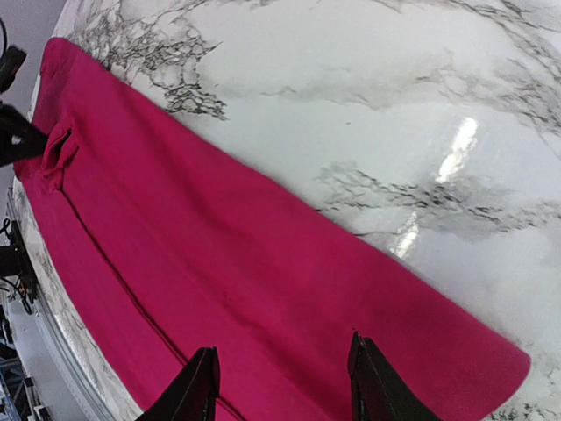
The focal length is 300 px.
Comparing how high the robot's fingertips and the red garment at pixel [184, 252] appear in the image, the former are lower.
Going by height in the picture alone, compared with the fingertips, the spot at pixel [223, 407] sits lower.
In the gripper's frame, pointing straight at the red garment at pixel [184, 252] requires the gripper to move down.
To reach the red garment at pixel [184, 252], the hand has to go left.
